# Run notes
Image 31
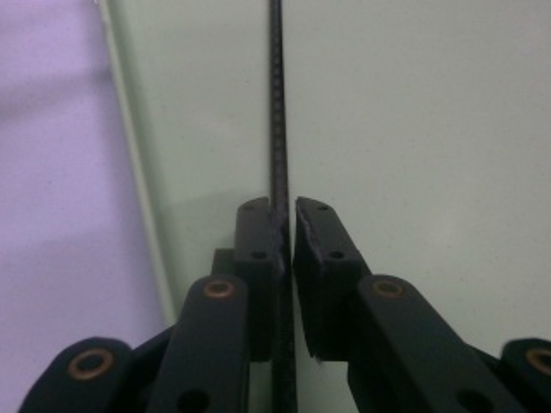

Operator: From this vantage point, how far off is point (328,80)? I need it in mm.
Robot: 146
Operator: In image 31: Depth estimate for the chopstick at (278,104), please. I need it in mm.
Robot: 134
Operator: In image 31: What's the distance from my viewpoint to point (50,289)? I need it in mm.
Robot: 95
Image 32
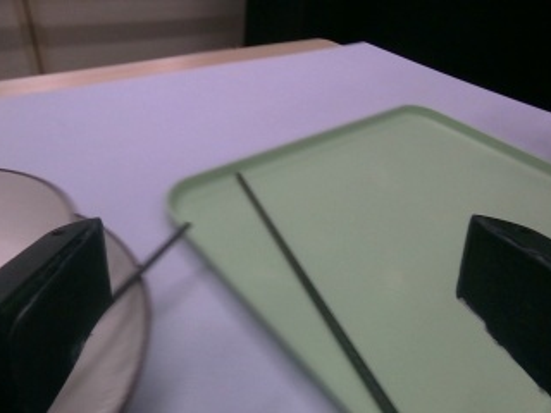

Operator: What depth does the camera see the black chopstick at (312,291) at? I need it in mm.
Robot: 238
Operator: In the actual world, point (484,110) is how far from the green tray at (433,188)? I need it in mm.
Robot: 255
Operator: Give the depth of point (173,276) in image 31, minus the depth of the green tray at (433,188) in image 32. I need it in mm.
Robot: -259
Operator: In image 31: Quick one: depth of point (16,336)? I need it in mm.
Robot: 89
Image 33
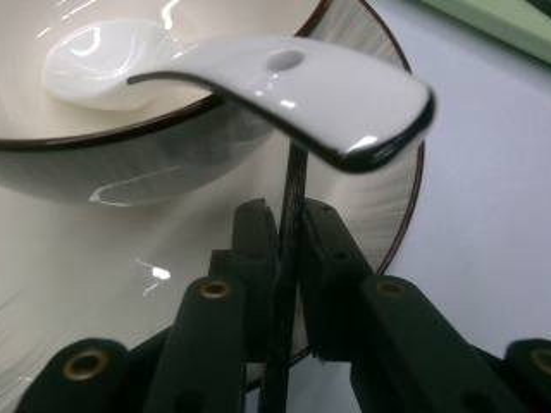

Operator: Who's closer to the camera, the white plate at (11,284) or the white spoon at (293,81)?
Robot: white spoon
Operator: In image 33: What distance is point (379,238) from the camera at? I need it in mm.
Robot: 106
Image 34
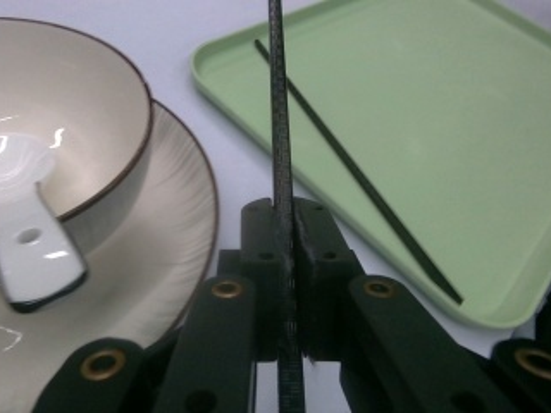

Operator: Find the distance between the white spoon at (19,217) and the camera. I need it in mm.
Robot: 97
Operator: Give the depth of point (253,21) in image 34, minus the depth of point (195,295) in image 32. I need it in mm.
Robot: 103
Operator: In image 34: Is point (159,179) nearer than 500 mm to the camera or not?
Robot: yes
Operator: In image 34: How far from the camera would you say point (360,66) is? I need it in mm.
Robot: 320
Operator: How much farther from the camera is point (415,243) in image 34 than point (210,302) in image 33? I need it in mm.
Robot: 162
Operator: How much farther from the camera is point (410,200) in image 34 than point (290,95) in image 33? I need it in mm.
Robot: 198
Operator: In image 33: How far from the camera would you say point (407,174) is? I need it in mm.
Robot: 112
